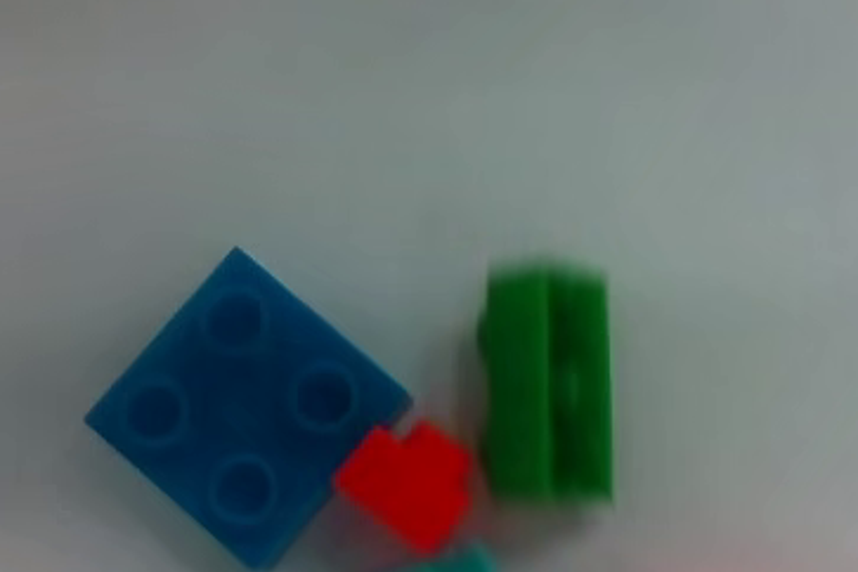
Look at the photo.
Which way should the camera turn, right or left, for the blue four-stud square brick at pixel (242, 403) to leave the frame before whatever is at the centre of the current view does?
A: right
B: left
A
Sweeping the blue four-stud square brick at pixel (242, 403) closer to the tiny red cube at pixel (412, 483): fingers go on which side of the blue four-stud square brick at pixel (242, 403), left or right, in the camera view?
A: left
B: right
A
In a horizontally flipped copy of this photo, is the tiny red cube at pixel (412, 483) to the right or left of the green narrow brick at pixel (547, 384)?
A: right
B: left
A
